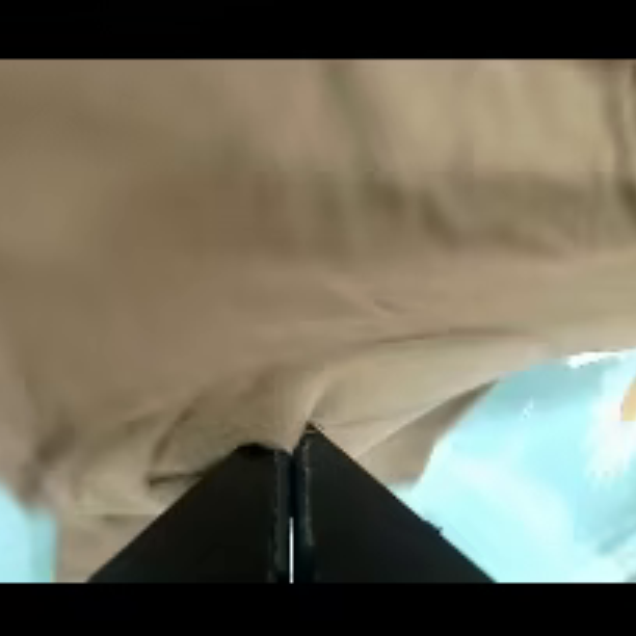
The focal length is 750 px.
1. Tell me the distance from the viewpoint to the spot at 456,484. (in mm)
391 millimetres, roughly.
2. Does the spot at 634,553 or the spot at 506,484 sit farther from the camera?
Probably the spot at 634,553.
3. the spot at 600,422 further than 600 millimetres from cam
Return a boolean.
false
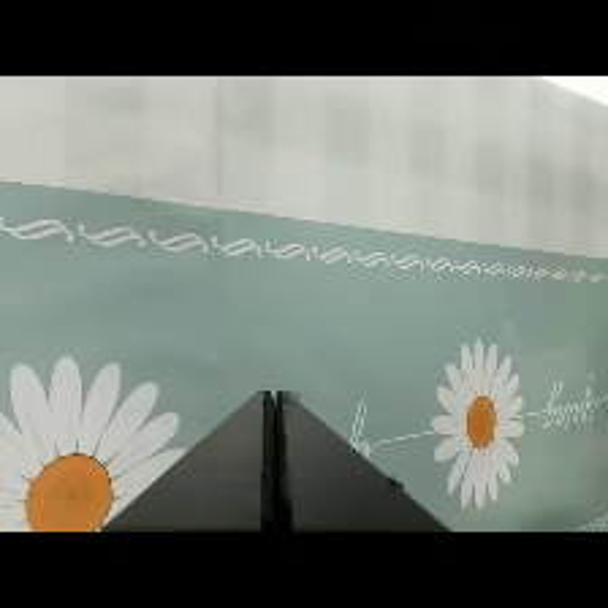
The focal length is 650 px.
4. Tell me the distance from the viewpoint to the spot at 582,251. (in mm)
570 millimetres, roughly.
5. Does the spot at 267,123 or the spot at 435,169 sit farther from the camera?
Probably the spot at 435,169.
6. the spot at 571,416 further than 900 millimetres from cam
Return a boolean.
false
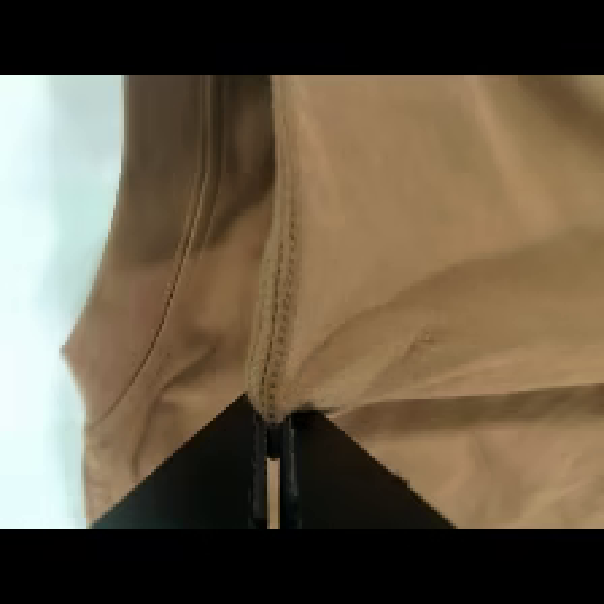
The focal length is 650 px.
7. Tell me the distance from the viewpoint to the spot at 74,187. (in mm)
187 millimetres, roughly.
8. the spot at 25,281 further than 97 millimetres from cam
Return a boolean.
true
